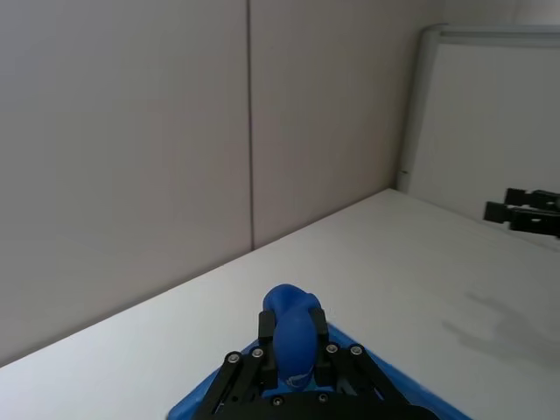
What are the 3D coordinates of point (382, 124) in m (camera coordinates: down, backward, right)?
(-0.177, -0.759, 0.223)

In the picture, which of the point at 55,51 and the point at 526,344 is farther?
the point at 526,344

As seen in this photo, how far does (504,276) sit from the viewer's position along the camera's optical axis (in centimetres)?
56.7

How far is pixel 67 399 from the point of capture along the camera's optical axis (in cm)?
34.9

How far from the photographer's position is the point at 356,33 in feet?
1.95

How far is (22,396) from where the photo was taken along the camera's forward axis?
348 mm

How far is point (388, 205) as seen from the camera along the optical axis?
30.77 inches

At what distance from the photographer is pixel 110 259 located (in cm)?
44.5

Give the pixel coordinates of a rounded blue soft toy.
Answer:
(290, 328)

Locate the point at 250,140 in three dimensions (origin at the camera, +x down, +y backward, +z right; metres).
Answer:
(-0.099, -0.529, -0.047)

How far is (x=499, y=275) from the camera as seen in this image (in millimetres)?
571

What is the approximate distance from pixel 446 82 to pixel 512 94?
123mm

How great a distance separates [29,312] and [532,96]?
2.732 feet

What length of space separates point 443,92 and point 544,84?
0.17m

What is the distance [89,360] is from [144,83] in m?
0.32

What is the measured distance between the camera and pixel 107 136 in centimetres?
38.7

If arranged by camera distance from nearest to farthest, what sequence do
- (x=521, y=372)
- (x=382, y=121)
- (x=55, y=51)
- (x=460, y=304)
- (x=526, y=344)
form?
(x=55, y=51), (x=521, y=372), (x=526, y=344), (x=460, y=304), (x=382, y=121)

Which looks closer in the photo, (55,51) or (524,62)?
(55,51)
